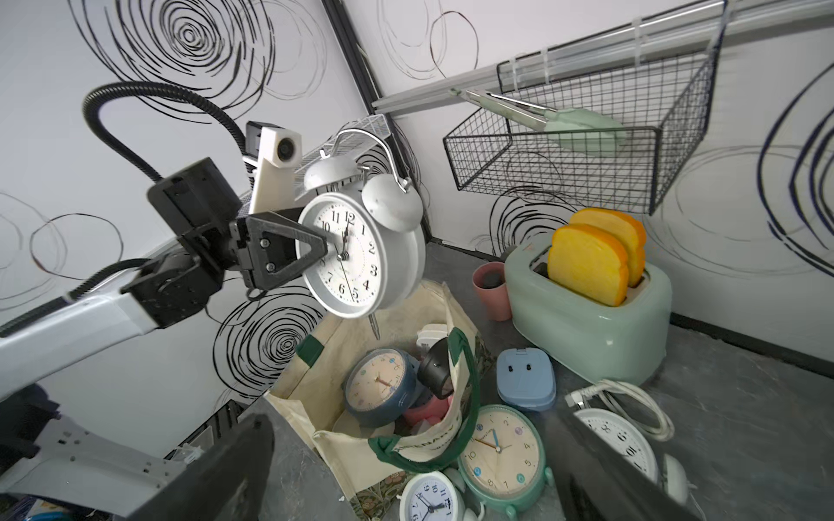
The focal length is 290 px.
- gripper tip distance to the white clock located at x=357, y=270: 16.8 centimeters
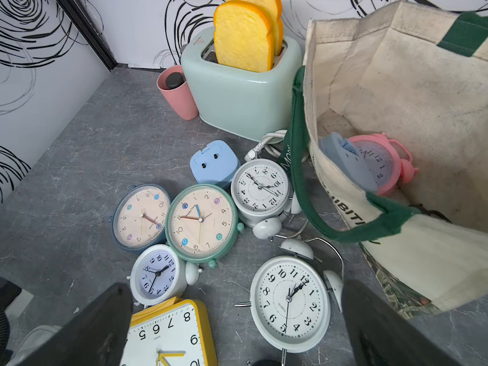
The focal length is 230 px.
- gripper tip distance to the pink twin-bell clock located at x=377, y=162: 36.8 centimeters
